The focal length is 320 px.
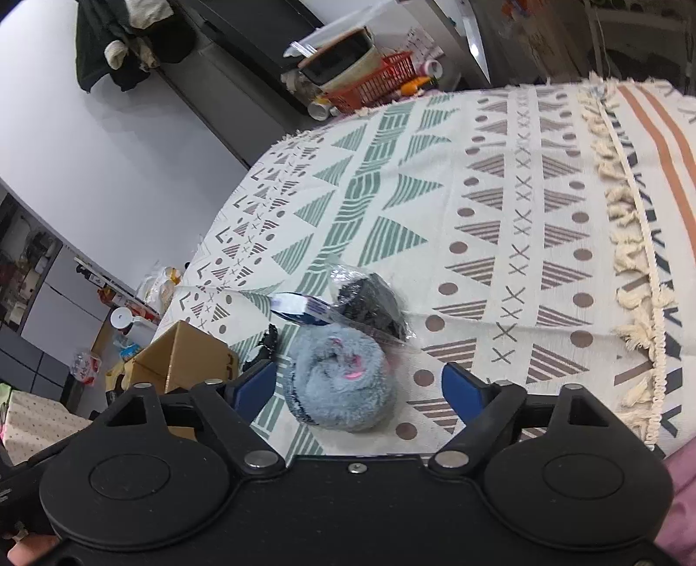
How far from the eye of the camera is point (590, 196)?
0.830 ft

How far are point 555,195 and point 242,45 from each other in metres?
0.74

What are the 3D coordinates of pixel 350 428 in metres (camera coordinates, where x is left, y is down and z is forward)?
(0.005, 0.103, 0.221)

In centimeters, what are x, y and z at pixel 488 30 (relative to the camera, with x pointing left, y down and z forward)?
(-34.7, -67.6, 60.4)

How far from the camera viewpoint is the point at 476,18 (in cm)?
60.1

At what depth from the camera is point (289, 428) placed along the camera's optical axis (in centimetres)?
29.1

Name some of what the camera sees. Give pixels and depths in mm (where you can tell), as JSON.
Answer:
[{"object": "shiny blue label", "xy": [300, 307], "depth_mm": 261}, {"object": "fluffy grey-blue toy", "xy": [339, 374], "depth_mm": 238}, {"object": "crinkly clear plastic bag", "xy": [370, 300]}]

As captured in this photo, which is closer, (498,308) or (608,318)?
(608,318)

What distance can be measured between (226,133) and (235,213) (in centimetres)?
118.5

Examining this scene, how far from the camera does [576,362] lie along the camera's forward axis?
0.620 ft

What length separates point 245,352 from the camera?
398 millimetres

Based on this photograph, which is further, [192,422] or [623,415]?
[623,415]

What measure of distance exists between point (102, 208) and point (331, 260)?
4.419 feet

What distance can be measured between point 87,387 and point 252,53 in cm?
264.2

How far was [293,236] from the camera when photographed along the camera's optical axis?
1.554 ft

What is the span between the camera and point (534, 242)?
0.870 ft

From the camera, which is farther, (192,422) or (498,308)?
(498,308)

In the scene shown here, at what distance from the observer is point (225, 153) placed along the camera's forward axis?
158.0cm
